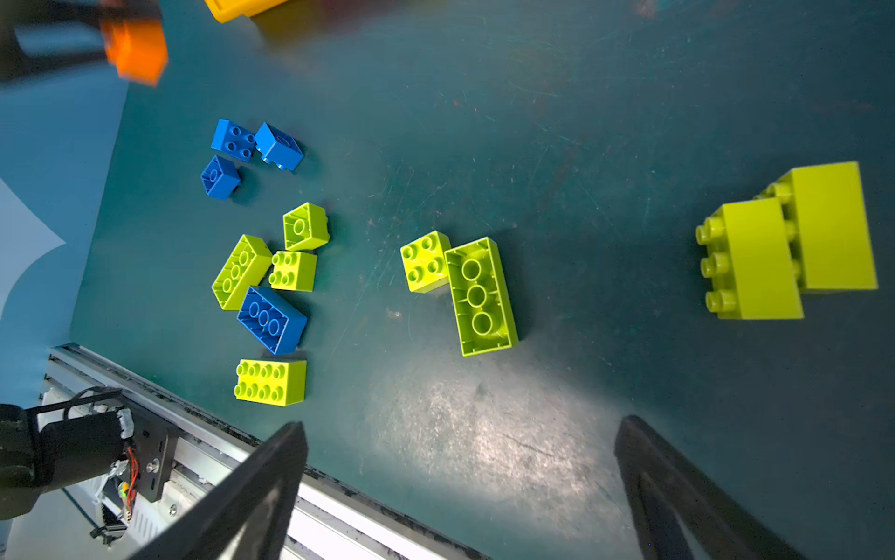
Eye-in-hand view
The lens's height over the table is 20.5 centimeters.
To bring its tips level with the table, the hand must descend 11.3 centimeters.
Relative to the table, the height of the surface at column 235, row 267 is 1.8 centimeters.
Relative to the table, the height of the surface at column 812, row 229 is 3.1 centimeters.
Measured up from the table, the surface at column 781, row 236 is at 3.1 centimeters.
